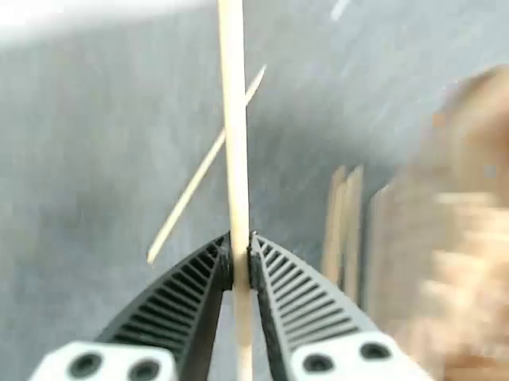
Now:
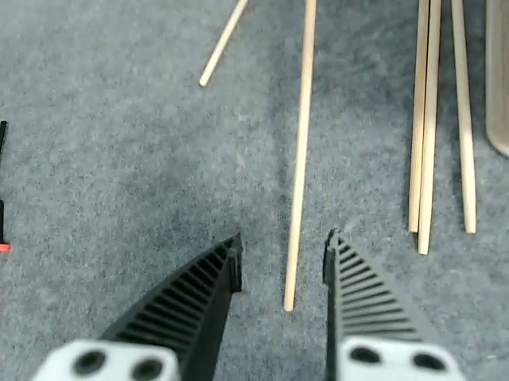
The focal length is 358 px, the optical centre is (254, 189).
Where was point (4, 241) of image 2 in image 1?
out of view
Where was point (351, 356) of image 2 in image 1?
on the gripper
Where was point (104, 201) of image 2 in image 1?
[37, 357]
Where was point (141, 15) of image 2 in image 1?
[93, 168]
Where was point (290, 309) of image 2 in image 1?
out of view
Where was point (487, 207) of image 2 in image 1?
out of view
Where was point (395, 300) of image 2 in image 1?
on the gripper
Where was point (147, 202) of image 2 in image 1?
hidden
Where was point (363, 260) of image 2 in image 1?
on the gripper
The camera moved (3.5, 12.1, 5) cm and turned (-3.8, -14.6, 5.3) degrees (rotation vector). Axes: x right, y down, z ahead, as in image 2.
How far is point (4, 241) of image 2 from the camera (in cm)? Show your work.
In image 1: out of view, so can't triangulate
Depth ≈ 33.0 cm
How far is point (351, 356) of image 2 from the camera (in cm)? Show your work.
In image 1: it moves with the camera, so can't triangulate
Depth ≈ 7.4 cm
